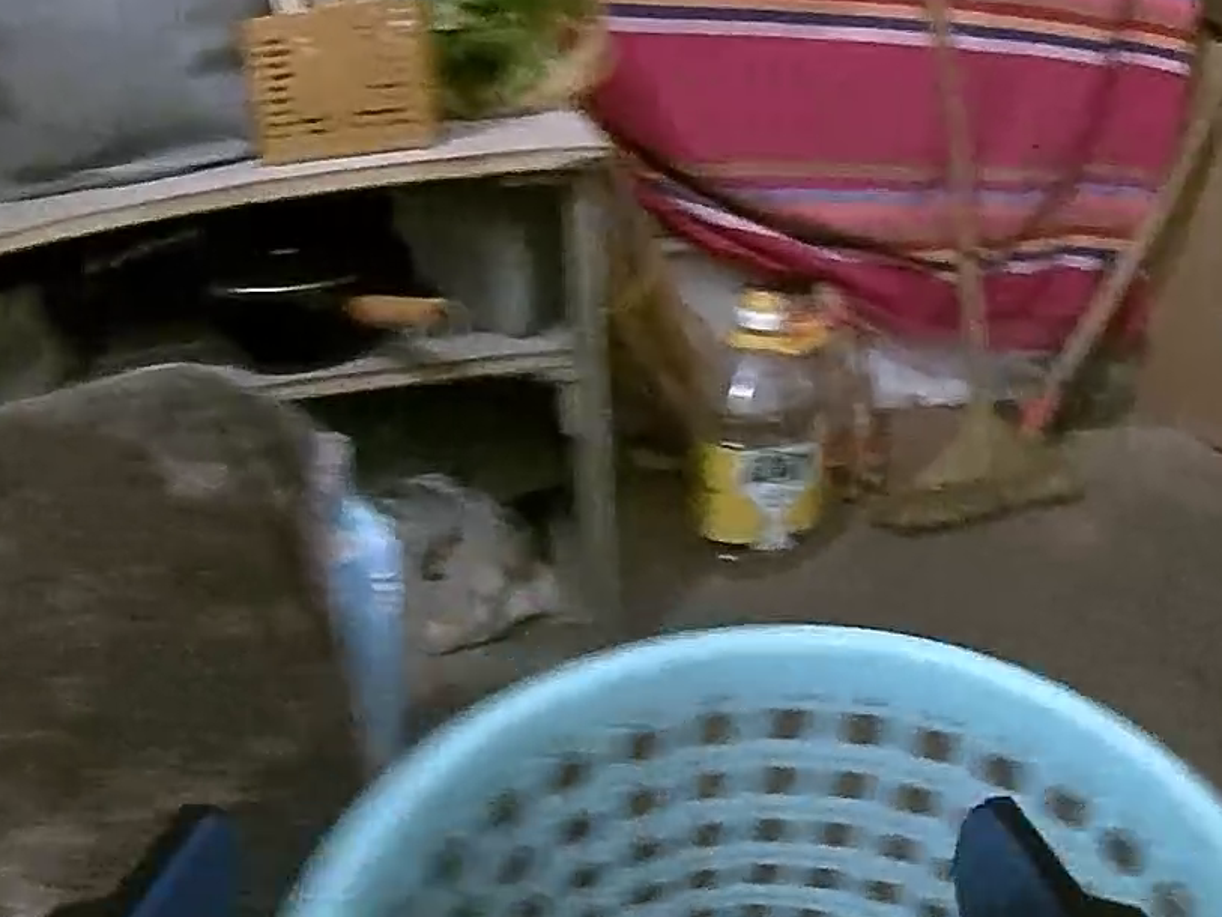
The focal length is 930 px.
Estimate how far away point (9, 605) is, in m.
0.302
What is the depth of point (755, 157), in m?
1.105
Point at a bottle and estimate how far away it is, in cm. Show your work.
Position in the image: (758, 472)
Opposite edges: (762, 290), (762, 556)
Size in the image = 556 − 290 = 266 px
True size ≈ 31.3 cm
Depth = focal length × true size / size in the image = 930 × 31.3 / 266 = 109.4 cm
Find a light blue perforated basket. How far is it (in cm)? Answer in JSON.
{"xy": [683, 853], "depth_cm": 29.9}
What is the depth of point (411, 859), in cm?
21.8
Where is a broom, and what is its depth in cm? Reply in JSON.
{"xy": [992, 472], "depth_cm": 120.2}
